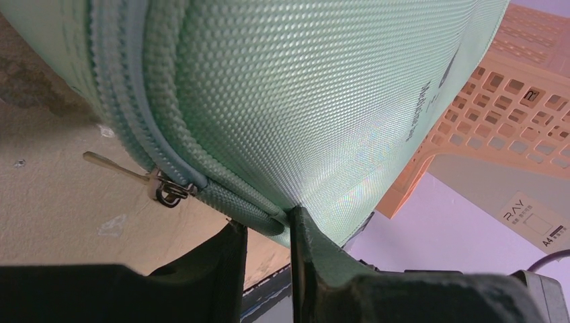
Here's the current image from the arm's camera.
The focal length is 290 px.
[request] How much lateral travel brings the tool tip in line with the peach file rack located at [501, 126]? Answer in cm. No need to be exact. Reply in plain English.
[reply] With respect to the gripper tips, the lateral displacement of the peach file rack located at [501, 126] is 26 centimeters to the right.
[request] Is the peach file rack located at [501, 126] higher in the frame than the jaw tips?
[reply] Yes.
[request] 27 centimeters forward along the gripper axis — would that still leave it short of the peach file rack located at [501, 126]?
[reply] no
